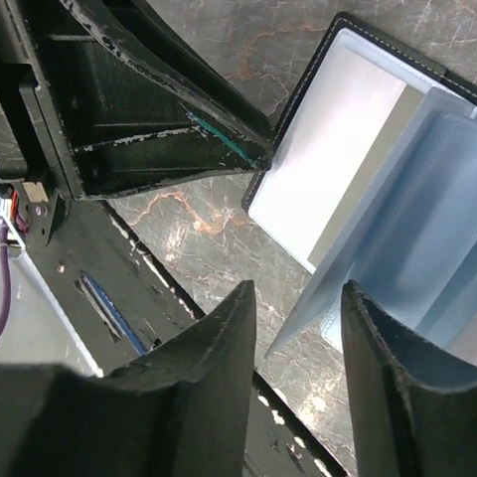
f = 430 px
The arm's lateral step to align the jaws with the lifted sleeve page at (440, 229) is 2 in right.
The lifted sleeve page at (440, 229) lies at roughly 6 in from the camera.
